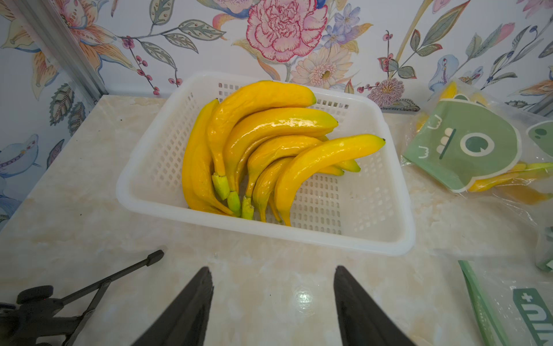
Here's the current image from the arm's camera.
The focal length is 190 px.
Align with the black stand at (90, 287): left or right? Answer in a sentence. The side of the gripper that the black stand at (90, 287) is on is the left.
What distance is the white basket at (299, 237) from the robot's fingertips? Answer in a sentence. The distance separating the white basket at (299, 237) from the fingertips is 11.4 centimetres.
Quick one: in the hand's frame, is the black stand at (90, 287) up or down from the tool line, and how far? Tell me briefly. It's 10.7 centimetres down.
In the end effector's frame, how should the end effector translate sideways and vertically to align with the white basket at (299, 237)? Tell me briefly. It's 2.7 centimetres to the right and 6.5 centimetres down.
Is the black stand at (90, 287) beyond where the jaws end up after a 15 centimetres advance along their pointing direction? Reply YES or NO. NO
